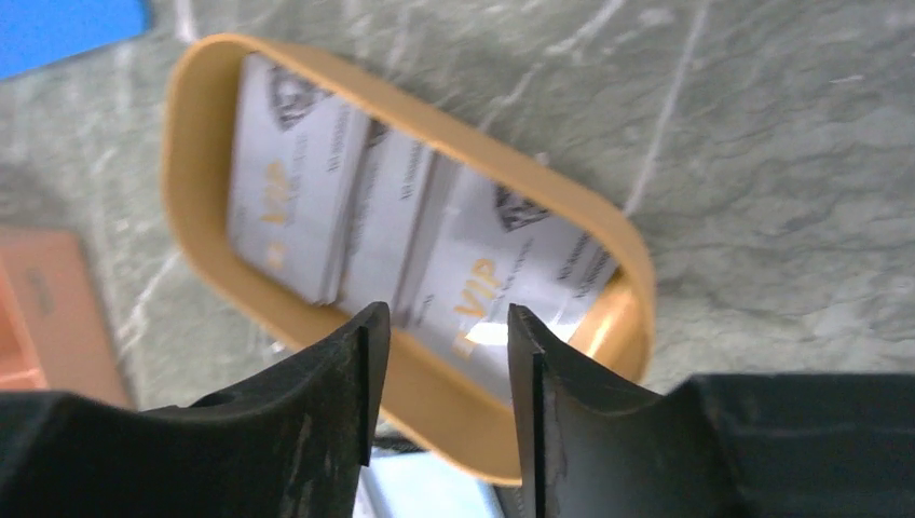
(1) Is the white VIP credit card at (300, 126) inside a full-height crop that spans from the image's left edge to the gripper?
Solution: Yes
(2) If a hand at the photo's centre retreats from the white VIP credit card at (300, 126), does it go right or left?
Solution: Right
